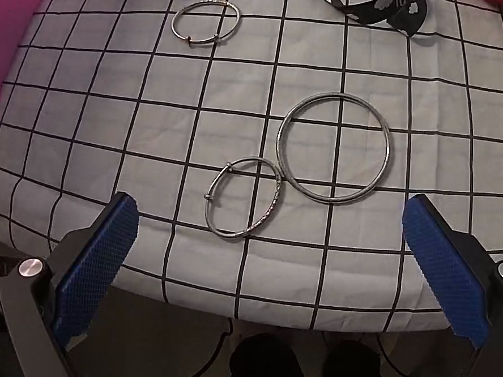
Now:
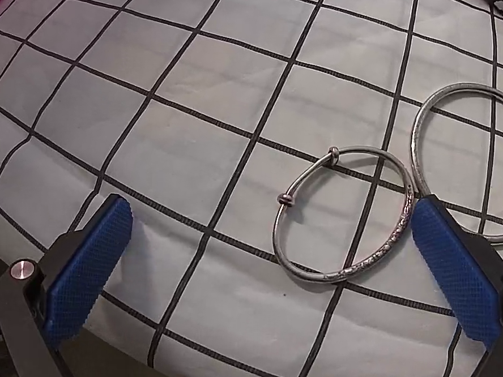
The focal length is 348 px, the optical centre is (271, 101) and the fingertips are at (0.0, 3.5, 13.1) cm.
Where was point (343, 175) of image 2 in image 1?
[238, 175]
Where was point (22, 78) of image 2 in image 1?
[41, 158]
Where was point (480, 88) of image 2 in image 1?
[329, 95]
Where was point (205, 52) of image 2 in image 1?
[147, 115]
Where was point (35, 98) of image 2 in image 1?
[56, 169]
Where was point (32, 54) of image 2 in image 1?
[41, 139]
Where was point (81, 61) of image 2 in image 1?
[76, 138]
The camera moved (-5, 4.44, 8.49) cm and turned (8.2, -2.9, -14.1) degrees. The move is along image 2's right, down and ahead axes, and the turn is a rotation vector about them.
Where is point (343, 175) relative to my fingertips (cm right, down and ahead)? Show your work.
Same point in image 1: (238, 175)
Lens distortion: small
Without the rotation = (238, 175) rotated by (-8.2, 2.9, 14.1) degrees = (231, 219)
Disparity in x = 231 - 343 = -112 px
Pixels from centre = 231 - 271 = -40 px
Depth = (focal length × move right - pixels from centre × move ahead) / disparity = (348 × (-5) - (-40) × 8.49) / (-112) = (-1740 - (-339.6)) / (-112) = -1400.4 / (-112) = 12.5 cm
Right of the camera ≈ 2.7 cm
Down from the camera ≈ 2.8 cm
From the fingertips = (right, down, depth) - fingertips = (2.7, 2.8, 12.5) - (0.0, 3.5, 13.1) = (2.7, -0.7, -0.6) cm
Between the fingers? maybe
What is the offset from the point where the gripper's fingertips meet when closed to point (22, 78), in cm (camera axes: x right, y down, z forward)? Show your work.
Same point in image 1: (41, 158)
Lens distortion: too large to triangulate
Depth ≈ 14.2 cm
Right of the camera ≈ -12.5 cm
Down from the camera ≈ -1.1 cm
From the fingertips = (right, down, depth) - fingertips = (-12.5, -1.1, 14.2) - (0.0, 3.5, 13.1) = (-12.5, -4.6, 1.1) cm
Between the fingers? no
